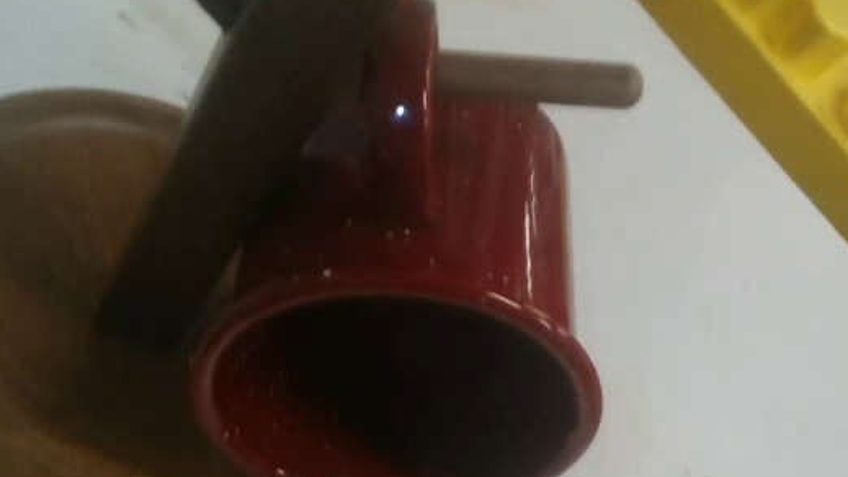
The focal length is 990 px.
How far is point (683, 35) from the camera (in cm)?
83.4
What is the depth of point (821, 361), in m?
0.50
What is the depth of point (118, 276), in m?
0.27
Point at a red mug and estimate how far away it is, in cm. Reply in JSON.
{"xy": [391, 363], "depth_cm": 31.1}
